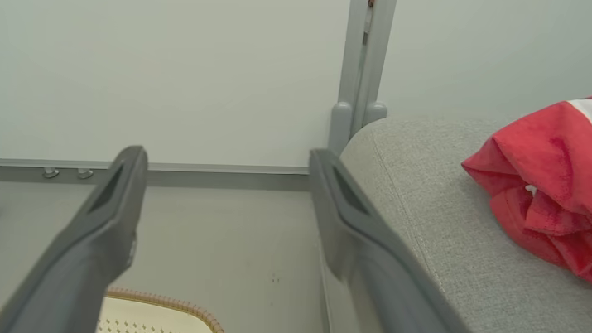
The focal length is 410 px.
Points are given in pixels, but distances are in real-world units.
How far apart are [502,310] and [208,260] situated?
52.7 centimetres

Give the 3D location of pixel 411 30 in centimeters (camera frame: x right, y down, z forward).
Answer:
(20.1, -24.1, 74.3)

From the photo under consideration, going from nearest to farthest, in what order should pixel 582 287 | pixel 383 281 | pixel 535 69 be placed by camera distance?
pixel 383 281 < pixel 582 287 < pixel 535 69

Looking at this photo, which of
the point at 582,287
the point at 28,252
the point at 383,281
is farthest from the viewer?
the point at 28,252

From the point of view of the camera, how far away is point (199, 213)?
83.3 centimetres

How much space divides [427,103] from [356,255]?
2.580ft

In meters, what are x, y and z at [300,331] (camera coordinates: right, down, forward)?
(0.003, 0.245, 0.641)

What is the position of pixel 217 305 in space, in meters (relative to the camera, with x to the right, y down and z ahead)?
(-0.126, 0.222, 0.660)

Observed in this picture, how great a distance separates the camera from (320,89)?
790 mm

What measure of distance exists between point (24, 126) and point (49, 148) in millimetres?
70

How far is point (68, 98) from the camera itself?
74.1cm

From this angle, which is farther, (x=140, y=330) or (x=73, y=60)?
(x=73, y=60)

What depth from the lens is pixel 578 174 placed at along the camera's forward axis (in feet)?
0.95

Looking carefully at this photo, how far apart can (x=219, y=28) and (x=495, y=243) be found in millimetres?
550

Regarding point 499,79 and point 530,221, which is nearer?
point 530,221

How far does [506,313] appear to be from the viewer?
0.30 meters

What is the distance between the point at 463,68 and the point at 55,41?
2.490 ft

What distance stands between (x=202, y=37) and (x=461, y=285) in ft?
1.88

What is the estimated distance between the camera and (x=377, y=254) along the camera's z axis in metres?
0.08

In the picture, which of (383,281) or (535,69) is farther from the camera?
(535,69)

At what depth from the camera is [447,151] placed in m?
0.45

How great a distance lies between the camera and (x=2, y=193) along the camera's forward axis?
2.671ft

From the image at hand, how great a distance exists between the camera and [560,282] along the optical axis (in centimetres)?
30.9
